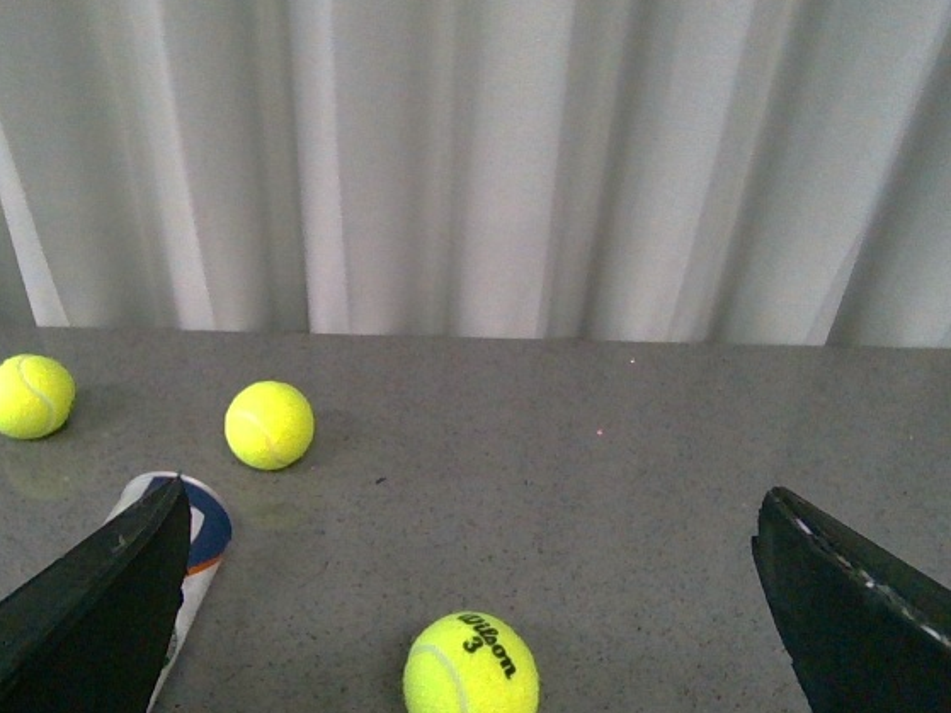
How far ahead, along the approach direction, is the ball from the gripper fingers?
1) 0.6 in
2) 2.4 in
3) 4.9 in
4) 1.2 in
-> 3)
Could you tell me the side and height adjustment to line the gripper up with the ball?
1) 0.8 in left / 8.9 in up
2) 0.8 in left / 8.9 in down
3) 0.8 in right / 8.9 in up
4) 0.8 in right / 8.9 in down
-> 4)
